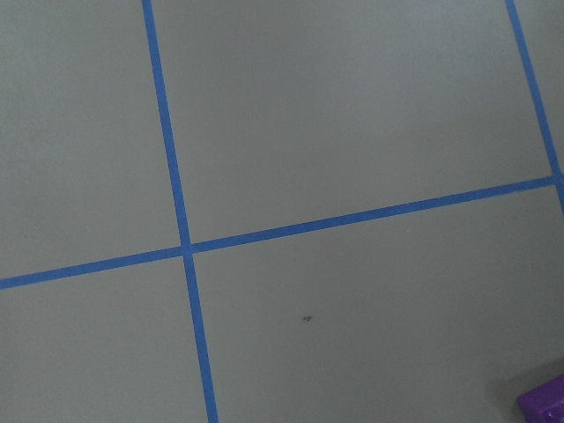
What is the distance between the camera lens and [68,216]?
0.420 metres

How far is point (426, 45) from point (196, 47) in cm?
25.2

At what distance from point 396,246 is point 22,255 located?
382mm

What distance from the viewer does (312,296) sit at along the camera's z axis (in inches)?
16.42

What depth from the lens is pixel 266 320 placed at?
16.27 inches

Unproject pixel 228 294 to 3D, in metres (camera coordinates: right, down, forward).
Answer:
(-0.054, 0.082, 0.415)

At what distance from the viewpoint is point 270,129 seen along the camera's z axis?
0.436 metres

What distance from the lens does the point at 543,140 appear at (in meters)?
0.442

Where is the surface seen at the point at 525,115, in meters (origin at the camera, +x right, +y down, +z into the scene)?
(0.265, -0.108, 0.445)

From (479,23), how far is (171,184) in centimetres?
38.3

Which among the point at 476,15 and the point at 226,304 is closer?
the point at 226,304

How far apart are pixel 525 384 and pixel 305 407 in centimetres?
22.4

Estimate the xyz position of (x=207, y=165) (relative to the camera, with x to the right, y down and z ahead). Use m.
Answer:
(-0.079, -0.051, 0.430)

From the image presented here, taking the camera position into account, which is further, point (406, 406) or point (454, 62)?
point (454, 62)

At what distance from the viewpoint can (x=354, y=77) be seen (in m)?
0.445

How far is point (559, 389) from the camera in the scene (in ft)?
1.288

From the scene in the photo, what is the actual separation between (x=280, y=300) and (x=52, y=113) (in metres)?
0.310

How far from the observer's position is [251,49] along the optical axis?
1.462 feet

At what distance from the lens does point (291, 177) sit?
431 mm

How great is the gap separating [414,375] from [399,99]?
28.8 cm

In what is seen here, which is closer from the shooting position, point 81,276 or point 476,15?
point 81,276
